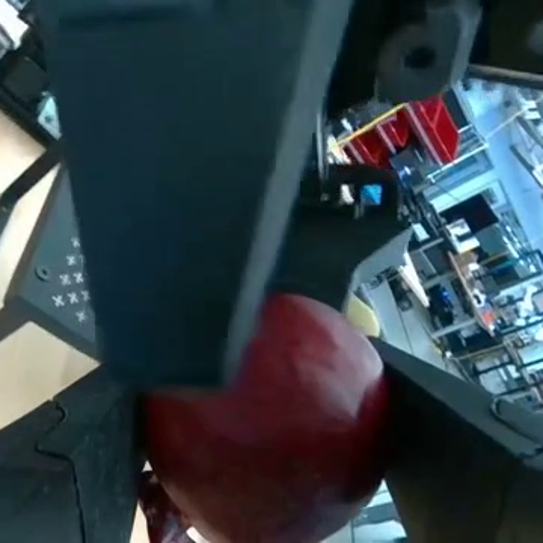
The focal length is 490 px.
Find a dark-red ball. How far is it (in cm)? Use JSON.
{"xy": [266, 451], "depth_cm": 7.4}
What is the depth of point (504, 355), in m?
4.77
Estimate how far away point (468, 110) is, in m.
5.25
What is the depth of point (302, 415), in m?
0.07
